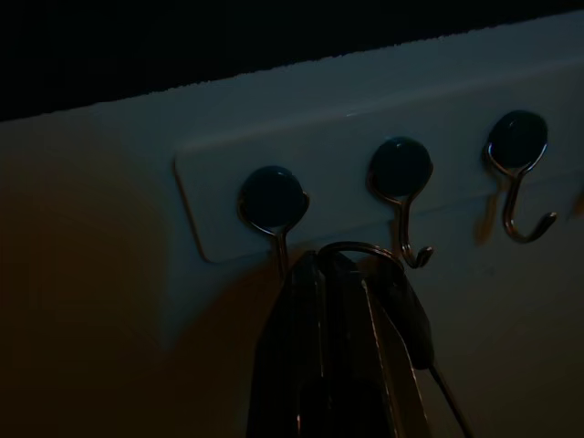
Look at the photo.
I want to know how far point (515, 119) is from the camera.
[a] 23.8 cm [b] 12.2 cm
b
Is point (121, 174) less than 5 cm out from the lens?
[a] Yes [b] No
b
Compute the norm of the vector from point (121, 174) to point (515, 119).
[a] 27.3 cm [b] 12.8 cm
b
